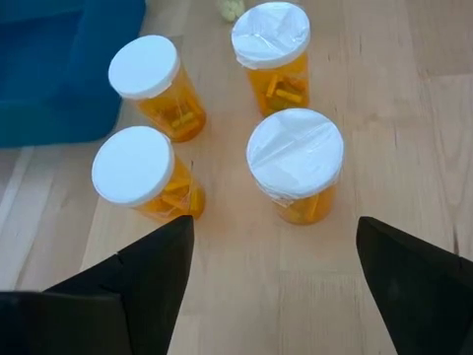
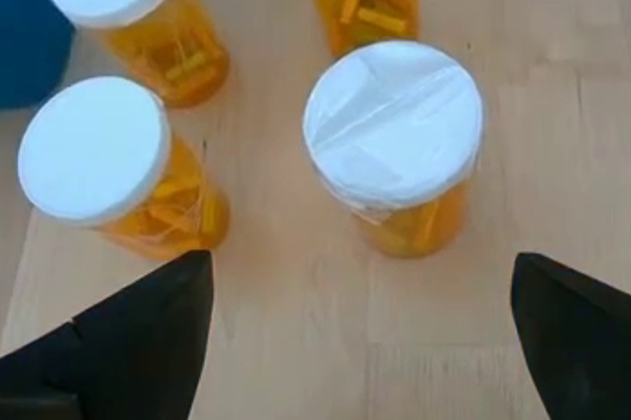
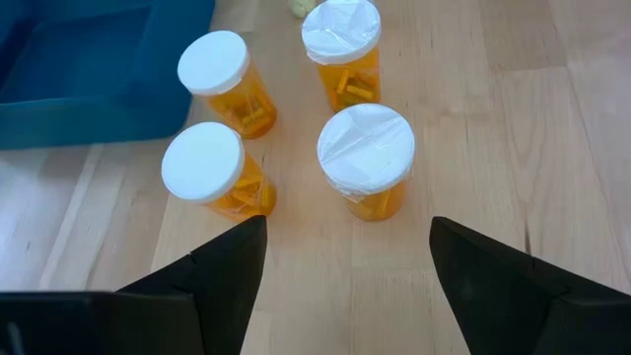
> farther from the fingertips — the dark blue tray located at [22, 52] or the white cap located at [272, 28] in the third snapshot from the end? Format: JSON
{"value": "dark blue tray"}
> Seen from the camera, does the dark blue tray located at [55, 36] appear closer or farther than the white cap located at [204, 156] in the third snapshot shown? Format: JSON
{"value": "farther"}
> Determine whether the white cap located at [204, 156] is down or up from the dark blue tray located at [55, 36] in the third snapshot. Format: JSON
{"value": "down"}
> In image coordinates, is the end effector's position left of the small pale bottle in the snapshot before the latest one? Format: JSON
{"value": false}
